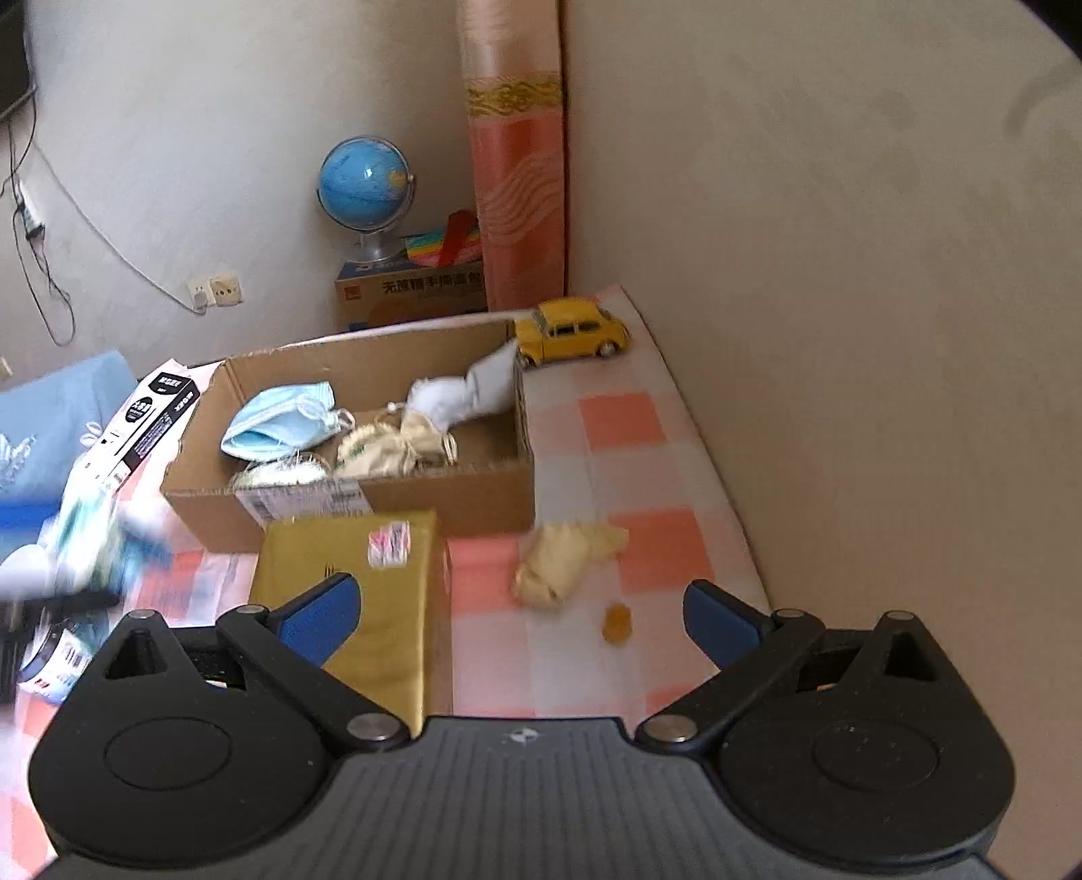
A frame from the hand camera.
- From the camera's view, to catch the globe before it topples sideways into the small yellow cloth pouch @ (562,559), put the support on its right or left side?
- right
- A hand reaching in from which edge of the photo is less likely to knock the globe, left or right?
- right
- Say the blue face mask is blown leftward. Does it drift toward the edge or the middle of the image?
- the edge
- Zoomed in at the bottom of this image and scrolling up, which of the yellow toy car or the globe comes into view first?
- the yellow toy car
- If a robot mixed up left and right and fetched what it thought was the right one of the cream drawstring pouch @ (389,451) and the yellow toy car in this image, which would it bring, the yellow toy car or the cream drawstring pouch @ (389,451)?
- the cream drawstring pouch
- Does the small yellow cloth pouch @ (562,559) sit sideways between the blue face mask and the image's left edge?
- no
